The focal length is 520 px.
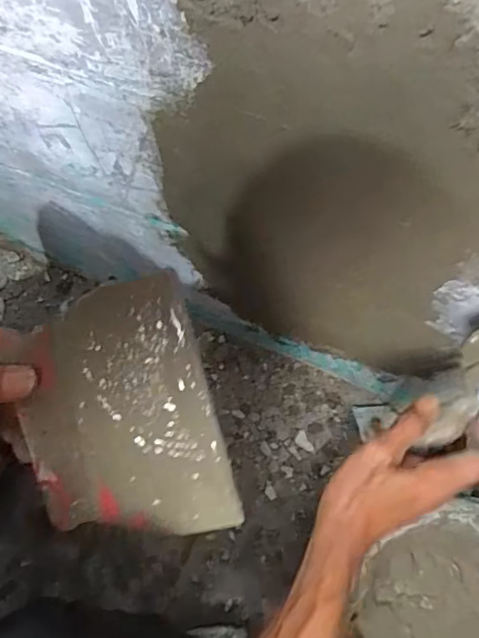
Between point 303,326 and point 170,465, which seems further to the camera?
point 303,326

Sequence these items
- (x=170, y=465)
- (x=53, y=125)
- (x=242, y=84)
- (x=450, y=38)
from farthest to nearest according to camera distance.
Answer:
(x=53, y=125) > (x=242, y=84) > (x=170, y=465) > (x=450, y=38)

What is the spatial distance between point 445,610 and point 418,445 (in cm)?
30.1

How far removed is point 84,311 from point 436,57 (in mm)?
270

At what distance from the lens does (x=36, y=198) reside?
0.716 m

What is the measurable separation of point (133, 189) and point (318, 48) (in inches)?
11.94

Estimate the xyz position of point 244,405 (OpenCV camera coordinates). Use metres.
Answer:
(0.007, 0.131, 0.799)

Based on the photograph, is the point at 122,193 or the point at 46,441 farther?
the point at 122,193

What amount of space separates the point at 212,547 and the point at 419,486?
15.35 inches

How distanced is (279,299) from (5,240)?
0.528 metres

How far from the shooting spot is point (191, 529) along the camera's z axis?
1.157 ft

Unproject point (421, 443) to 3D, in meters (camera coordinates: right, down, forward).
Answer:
(0.158, 0.107, 0.458)

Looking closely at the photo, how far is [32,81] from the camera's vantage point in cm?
49.1

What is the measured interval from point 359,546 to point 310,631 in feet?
0.236

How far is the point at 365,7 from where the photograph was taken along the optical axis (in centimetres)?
29.9

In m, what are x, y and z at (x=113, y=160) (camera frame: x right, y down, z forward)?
(-0.136, -0.172, 0.545)

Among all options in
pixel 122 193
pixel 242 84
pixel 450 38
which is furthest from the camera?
pixel 122 193

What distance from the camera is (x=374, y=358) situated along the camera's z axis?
687 mm

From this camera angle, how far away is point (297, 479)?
0.754m

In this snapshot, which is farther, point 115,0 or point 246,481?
point 246,481

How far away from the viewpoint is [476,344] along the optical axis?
451 mm

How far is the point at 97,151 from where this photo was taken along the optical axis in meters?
0.542

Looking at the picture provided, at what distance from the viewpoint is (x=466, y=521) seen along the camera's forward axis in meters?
0.583
